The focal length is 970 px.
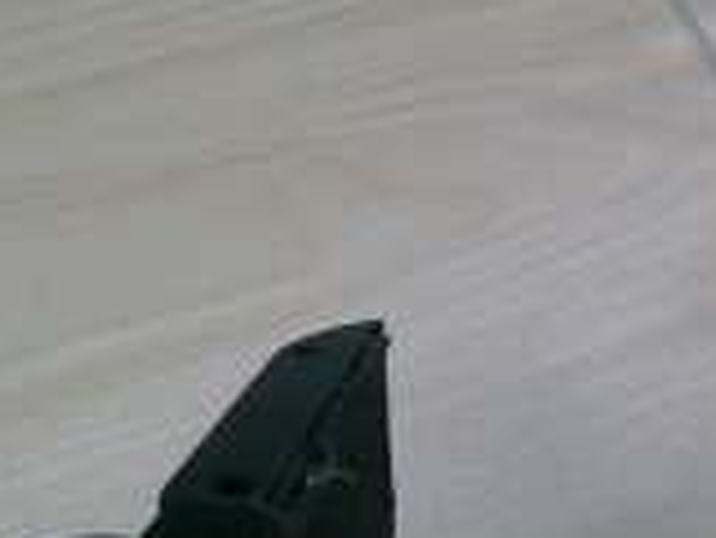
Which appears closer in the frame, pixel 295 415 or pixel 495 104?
pixel 295 415

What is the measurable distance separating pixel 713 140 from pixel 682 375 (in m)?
0.049

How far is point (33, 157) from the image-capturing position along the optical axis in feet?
0.639

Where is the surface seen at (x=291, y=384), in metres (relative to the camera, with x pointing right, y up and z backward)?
(-0.006, -0.010, -0.089)

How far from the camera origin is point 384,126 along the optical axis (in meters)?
0.184

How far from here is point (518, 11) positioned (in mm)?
195

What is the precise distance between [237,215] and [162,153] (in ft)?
0.072

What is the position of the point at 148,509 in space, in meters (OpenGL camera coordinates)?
(-0.030, -0.035, -0.149)

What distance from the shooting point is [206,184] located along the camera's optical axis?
0.183 metres

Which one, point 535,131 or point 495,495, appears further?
point 535,131

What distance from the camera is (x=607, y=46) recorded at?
0.607 ft

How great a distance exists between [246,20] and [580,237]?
8.6 centimetres

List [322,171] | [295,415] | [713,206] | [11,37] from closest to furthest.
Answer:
[295,415], [713,206], [322,171], [11,37]

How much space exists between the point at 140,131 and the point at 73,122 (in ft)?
0.044

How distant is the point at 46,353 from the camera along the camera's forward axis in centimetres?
16.9

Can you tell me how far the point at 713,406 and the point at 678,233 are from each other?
0.033m

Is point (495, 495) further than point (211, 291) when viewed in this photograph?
No

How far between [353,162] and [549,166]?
35mm

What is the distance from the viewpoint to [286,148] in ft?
0.606

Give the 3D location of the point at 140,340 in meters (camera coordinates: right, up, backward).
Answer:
(-0.034, -0.012, -0.167)

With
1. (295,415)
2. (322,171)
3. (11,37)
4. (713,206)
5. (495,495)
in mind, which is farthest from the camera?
(11,37)

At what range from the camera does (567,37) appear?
18.8 cm

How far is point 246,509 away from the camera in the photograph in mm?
70
